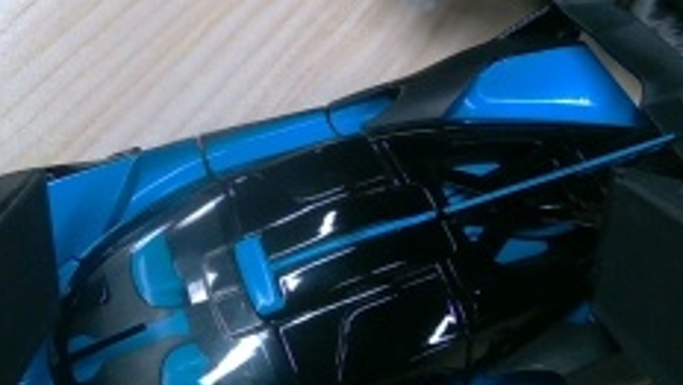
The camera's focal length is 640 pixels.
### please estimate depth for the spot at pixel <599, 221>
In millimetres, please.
approx. 99 millimetres

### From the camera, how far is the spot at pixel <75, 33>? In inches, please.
approx. 6 inches

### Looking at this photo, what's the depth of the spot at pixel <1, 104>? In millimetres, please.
approx. 134 millimetres

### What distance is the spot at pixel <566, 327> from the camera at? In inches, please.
approx. 4 inches

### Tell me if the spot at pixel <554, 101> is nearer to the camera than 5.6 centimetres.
no

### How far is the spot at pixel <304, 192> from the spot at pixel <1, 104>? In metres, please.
approx. 0.08 metres

